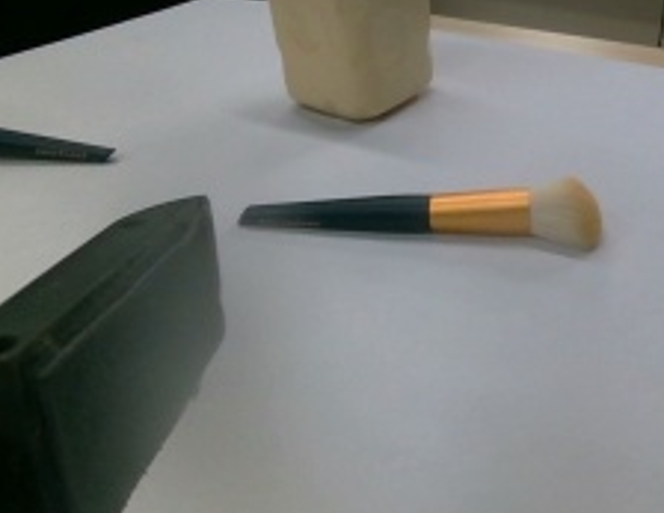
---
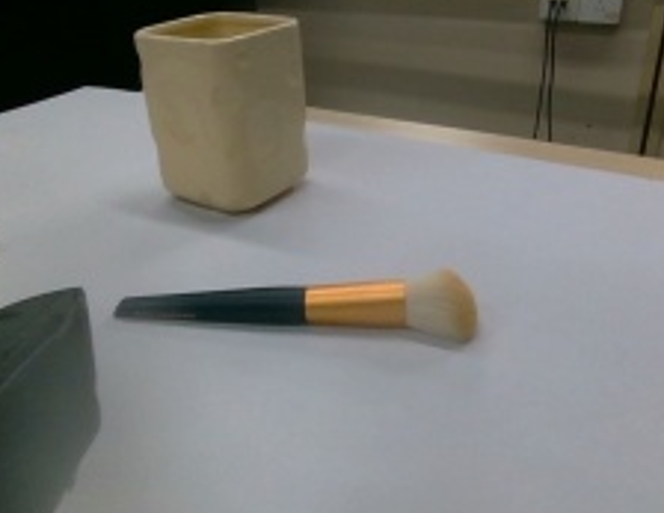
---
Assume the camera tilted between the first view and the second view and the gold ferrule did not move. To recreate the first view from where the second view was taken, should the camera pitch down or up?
down
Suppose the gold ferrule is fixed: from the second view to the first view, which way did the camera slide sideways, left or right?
left
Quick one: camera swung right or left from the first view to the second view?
right
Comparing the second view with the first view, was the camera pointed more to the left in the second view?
no
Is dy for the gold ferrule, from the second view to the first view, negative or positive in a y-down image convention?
negative
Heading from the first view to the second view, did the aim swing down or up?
up
